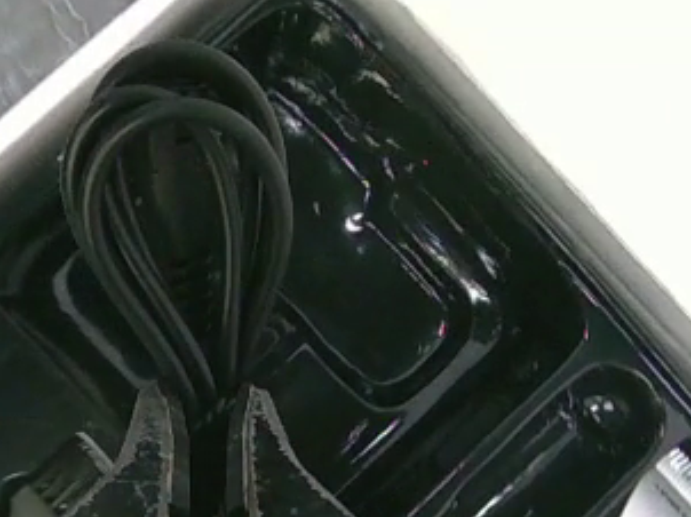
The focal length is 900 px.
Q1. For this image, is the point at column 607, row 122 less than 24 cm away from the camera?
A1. yep

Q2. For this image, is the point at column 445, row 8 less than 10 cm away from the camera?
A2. nope

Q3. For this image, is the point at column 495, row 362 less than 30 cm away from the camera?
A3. yep

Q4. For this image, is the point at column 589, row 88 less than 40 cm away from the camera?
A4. yep

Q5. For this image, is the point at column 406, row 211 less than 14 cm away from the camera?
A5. nope

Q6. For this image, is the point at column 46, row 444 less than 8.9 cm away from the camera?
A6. nope

